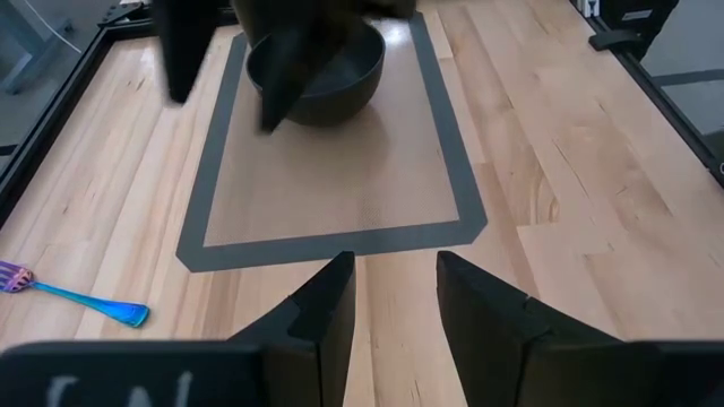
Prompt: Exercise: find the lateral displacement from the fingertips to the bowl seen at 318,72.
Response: left 37 mm

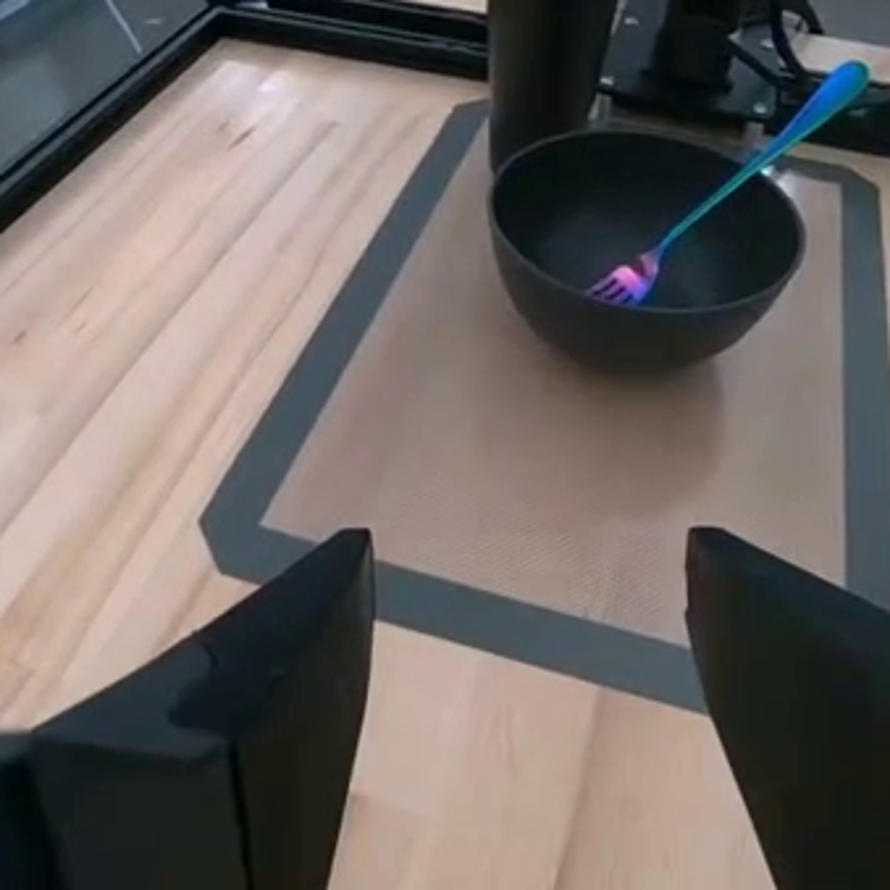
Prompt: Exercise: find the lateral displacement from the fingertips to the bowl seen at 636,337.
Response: right 67 mm

